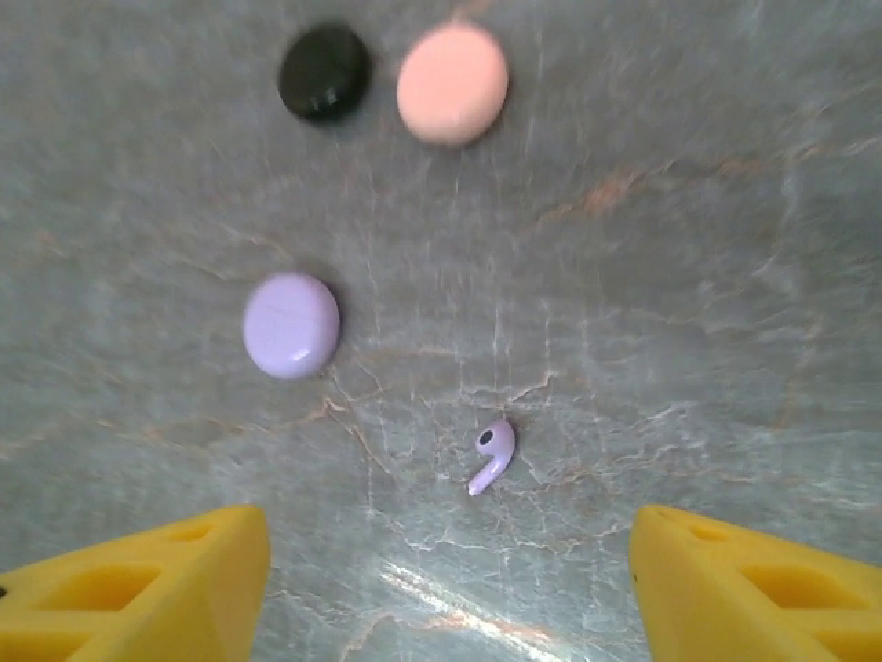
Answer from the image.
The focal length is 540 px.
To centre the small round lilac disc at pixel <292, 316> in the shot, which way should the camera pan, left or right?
left

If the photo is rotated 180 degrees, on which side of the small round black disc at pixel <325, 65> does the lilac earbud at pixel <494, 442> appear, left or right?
left

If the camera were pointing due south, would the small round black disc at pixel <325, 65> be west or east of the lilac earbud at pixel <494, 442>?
east

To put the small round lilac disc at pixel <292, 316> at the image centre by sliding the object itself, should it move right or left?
right

